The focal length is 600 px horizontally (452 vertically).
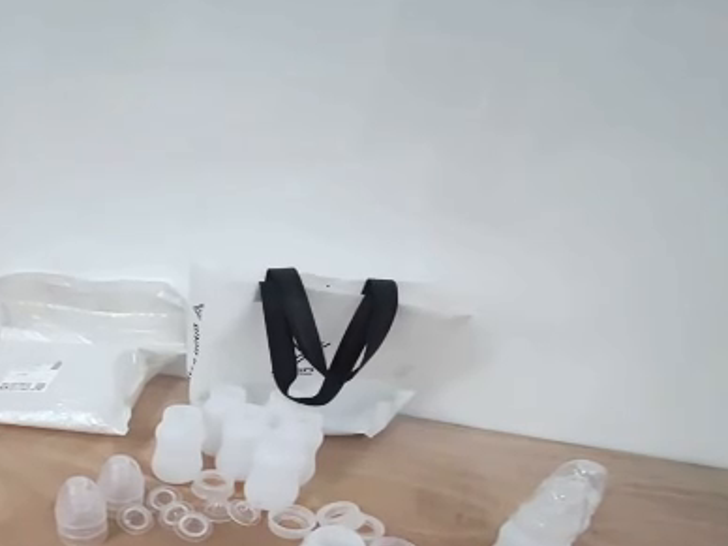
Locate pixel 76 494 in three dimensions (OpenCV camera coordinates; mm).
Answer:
(-225, 231, 414)

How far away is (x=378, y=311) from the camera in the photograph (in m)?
0.605

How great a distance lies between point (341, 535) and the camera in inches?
15.10

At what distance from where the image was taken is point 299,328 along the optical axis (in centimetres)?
55.9

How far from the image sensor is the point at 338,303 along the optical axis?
608mm

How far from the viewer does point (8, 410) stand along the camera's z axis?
57.3 centimetres

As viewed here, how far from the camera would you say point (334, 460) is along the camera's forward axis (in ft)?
2.155

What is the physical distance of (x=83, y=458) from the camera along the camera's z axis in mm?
549

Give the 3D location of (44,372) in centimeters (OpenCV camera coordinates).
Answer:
(-37.5, 14.3, 64.6)

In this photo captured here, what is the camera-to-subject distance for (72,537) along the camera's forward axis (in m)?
0.414

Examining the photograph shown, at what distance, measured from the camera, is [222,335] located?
1.974 ft

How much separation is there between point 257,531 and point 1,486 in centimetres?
25.9

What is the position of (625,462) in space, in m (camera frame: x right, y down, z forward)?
(0.320, 0.312, 0.814)
